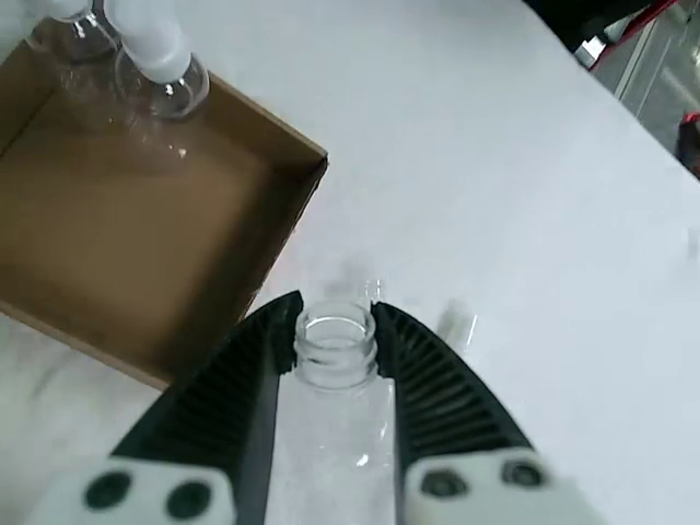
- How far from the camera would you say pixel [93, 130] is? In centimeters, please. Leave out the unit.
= 34
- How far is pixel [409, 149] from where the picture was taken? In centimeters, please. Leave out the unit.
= 43
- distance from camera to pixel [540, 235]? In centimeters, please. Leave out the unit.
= 46
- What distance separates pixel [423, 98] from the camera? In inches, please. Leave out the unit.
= 17
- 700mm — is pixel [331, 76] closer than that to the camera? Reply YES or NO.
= YES
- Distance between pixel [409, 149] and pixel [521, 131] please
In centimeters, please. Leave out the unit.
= 12
